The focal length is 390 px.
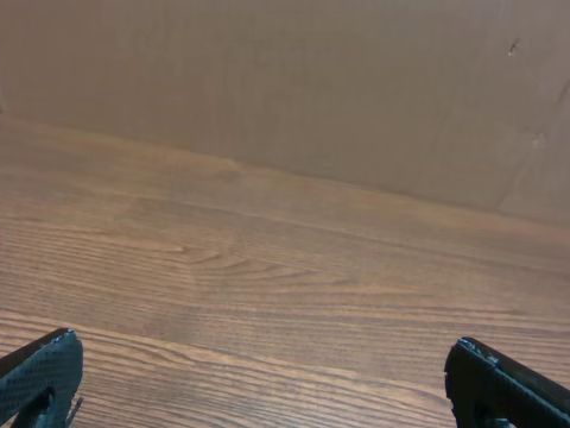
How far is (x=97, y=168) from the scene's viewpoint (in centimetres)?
50.1

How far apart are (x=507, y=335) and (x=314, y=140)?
358 mm

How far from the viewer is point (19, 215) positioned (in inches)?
14.96

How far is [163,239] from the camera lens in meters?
0.40

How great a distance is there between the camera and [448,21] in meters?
0.50

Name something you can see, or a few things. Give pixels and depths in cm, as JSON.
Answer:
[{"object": "brown cardboard wall", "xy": [278, 83], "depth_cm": 54.8}]

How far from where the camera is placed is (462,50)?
1.703ft

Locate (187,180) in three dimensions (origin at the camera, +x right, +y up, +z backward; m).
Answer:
(-0.135, 0.046, -0.523)

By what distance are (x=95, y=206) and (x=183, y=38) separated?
25.9 cm

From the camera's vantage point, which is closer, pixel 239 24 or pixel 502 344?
pixel 502 344

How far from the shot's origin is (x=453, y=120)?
57.2 centimetres

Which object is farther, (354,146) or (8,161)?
(354,146)

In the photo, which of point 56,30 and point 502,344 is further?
point 56,30

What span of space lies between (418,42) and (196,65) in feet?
0.99

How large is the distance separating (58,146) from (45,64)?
12.6 centimetres

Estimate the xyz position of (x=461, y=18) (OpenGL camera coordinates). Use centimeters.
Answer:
(22.4, 24.9, -49.8)

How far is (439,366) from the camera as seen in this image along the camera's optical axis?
1.086 feet

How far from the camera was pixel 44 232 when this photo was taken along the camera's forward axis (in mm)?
367
